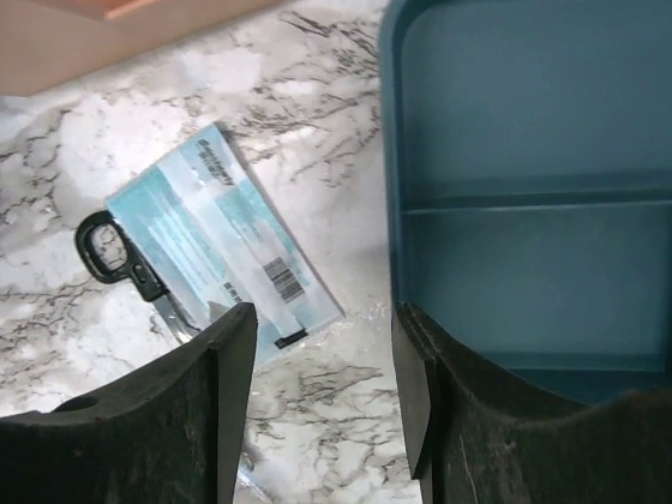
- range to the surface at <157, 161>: 202 mm.
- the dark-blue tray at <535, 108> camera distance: 171 mm.
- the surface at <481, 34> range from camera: 168 mm.
